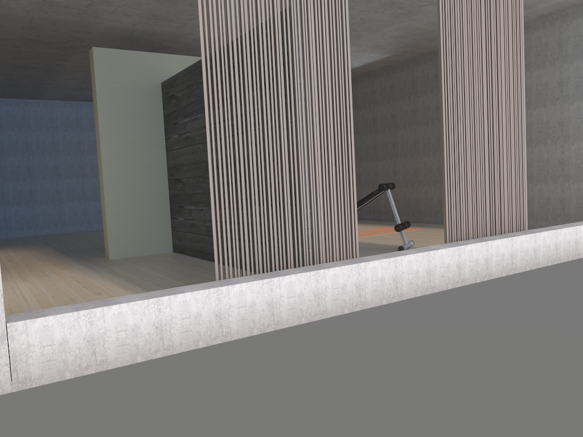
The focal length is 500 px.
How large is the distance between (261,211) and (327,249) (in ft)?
1.88

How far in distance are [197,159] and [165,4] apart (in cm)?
166

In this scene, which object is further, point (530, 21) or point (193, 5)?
point (530, 21)

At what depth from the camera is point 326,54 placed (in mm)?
3415

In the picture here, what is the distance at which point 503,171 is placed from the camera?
176 inches

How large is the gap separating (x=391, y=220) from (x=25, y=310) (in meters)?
6.73

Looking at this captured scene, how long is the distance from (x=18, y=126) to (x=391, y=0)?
8.01 meters

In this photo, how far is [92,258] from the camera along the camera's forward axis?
627 centimetres

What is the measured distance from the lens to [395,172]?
899cm

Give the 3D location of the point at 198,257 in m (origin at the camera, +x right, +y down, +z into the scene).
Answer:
(-1.06, 0.45, 5.77)

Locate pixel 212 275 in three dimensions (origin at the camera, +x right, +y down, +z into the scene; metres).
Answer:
(-0.73, 0.52, 4.62)

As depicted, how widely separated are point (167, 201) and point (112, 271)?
58.0 inches

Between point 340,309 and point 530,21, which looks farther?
point 530,21

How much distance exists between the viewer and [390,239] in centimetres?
657

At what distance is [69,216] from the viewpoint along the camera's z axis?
421 inches

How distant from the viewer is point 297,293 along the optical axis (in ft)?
10.0

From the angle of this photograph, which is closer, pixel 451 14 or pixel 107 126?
pixel 451 14

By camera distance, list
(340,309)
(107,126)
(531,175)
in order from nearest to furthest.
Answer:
(340,309) → (107,126) → (531,175)

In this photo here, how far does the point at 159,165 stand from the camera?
637 centimetres

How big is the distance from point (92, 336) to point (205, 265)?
9.29ft

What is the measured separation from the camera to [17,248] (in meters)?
8.00

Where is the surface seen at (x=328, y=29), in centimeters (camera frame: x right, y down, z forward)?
(25, -129, 343)

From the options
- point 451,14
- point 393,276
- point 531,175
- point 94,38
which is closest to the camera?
point 393,276
